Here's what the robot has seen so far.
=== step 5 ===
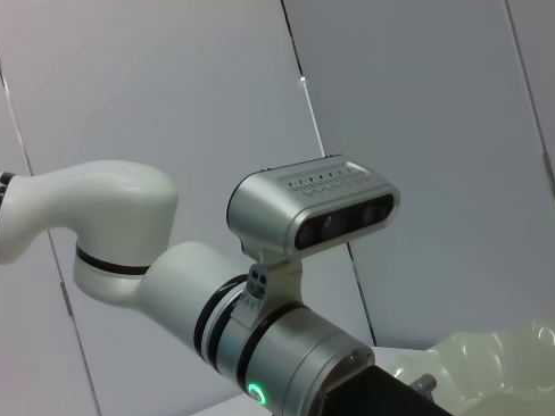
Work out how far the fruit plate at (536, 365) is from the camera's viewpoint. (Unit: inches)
24 inches.
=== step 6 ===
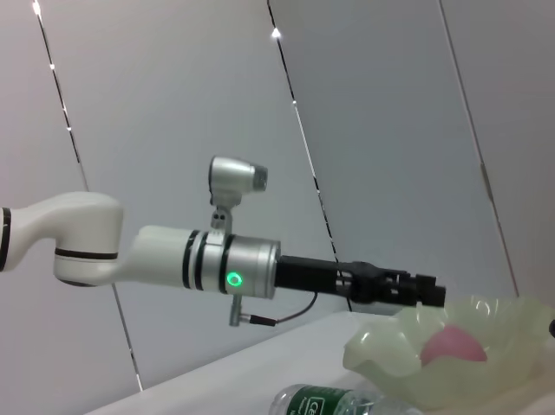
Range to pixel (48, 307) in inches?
31 inches.
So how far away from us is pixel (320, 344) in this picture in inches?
32 inches.
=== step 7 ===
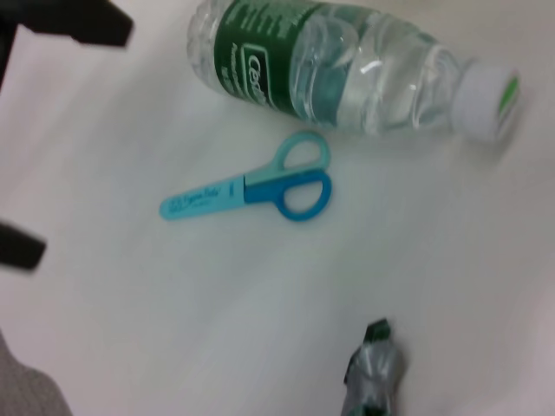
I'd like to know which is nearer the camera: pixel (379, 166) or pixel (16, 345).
Pixel (379, 166).
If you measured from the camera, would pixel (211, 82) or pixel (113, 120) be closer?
Pixel (211, 82).
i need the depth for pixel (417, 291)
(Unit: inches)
10 inches.
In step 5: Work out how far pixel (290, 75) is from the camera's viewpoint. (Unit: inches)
40 inches.
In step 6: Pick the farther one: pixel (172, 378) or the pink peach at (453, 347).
Pixel (172, 378).
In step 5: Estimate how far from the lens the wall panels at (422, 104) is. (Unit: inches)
31 inches.
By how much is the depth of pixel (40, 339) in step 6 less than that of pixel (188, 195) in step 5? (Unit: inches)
5 inches.
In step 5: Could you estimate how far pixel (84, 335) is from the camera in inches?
34 inches.
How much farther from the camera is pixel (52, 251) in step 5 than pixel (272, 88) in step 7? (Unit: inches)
23 inches.
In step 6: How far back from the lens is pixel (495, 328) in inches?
23 inches.
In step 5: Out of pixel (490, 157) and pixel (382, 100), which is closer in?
Pixel (490, 157).
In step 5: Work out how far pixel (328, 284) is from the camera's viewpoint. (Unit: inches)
39 inches.
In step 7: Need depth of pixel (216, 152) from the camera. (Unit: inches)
13 inches.
